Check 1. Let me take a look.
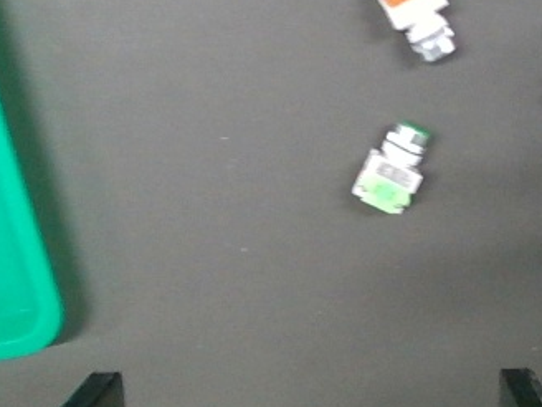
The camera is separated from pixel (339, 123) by 46.5 cm.
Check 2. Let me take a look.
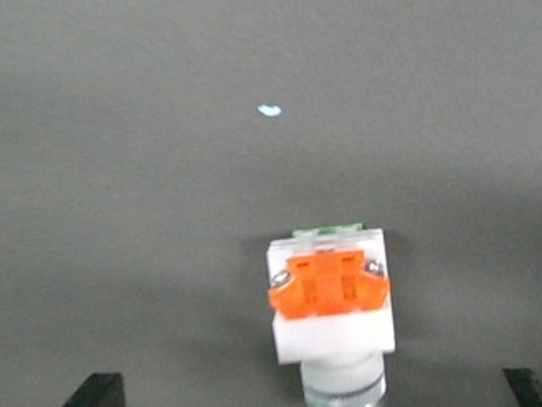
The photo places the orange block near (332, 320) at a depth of 20.0 cm.
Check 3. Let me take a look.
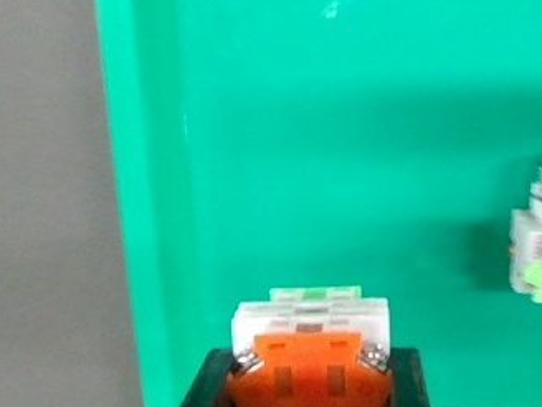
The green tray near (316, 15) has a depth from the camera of 27.3 cm.
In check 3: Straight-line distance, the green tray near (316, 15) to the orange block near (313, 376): 17.4 cm.
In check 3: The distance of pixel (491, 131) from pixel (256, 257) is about 12.5 cm.
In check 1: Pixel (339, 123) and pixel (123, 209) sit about 17.4 cm from each other.
